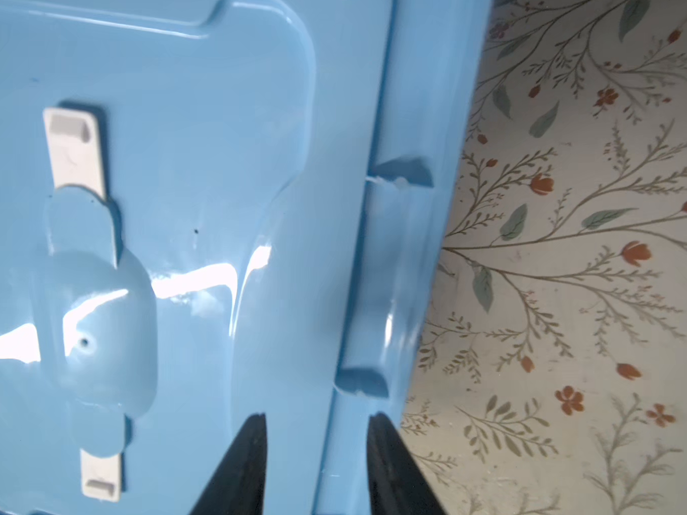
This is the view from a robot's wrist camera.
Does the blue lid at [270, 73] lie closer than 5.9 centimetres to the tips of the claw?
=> No
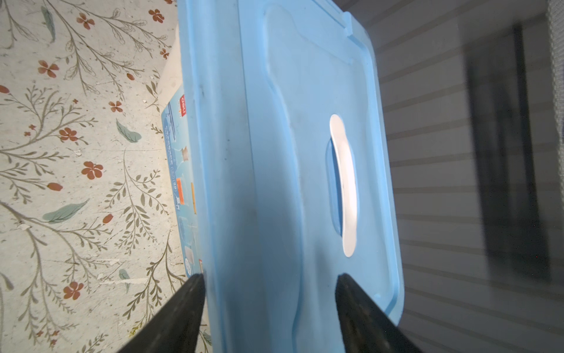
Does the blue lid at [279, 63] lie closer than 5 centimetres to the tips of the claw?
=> No
